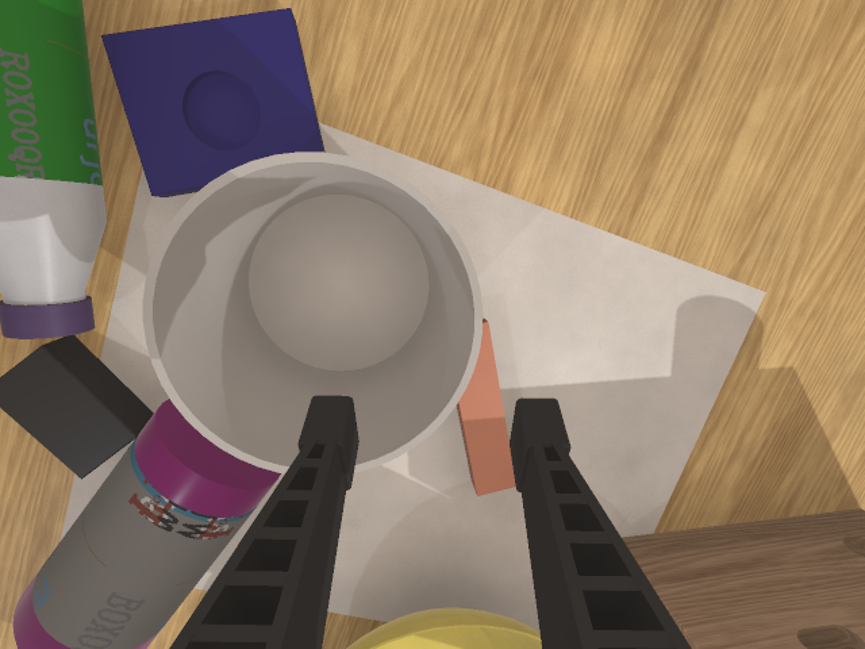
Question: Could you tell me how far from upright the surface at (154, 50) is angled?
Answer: 90 degrees

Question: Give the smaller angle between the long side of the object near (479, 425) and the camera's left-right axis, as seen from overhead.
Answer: 79 degrees

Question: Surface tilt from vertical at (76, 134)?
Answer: 16 degrees

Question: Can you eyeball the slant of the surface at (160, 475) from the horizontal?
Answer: 23 degrees

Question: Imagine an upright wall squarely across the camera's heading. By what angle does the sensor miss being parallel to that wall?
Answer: 76 degrees

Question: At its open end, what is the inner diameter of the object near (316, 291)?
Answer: 4 in

